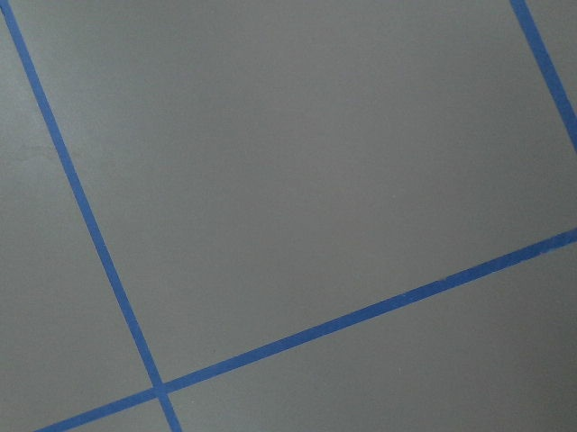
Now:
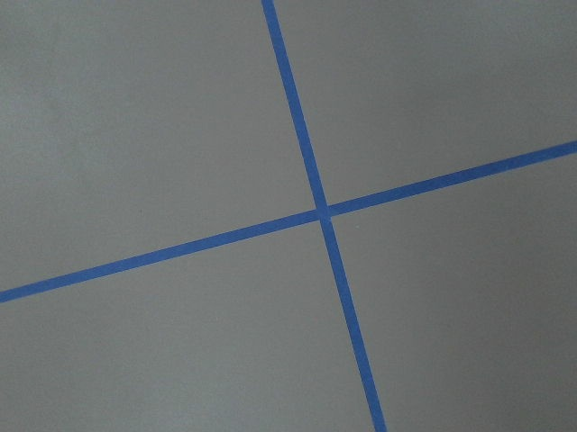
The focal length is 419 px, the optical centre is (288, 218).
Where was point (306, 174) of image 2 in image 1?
[140, 354]
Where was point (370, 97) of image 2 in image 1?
[186, 276]
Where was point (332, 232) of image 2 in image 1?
[172, 406]
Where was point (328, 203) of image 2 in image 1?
[164, 381]
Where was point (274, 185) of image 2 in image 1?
[114, 367]
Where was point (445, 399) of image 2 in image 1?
out of view
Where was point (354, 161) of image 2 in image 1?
[182, 338]
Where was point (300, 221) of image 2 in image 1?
[143, 398]
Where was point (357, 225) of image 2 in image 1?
[194, 398]
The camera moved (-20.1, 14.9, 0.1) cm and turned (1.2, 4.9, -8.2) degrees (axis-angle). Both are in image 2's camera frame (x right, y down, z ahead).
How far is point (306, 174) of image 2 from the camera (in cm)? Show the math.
Match in image 1: (140, 354)
Lens distortion: small
Corrected for the turn = (140, 354) rotated by (-1.2, -4.9, 8.2) degrees = (78, 343)
Disparity in x = 78 - 306 = -228 px
Pixels from centre = 78 - 288 = -210 px
Depth = (focal length · move right - pixels from centre · move ahead) / disparity = (419 · (-20.1) - (-210) · 0.1) / (-228) = (-8421.9 - (-21)) / (-228) = -8400.9 / (-228) = 36.8 cm
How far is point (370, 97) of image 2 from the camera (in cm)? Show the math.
Match in image 1: (186, 276)
Lens distortion: small
Corrected for the turn = (186, 276) rotated by (-1.2, -4.9, 8.2) degrees = (139, 268)
Disparity in x = 139 - 370 = -231 px
Pixels from centre = 139 - 288 = -149 px
Depth = (focal length · move right - pixels from centre · move ahead) / disparity = (419 · (-20.1) - (-149) · 0.1) / (-231) = (-8421.9 - (-14.9)) / (-231) = -8407 / (-231) = 36.4 cm
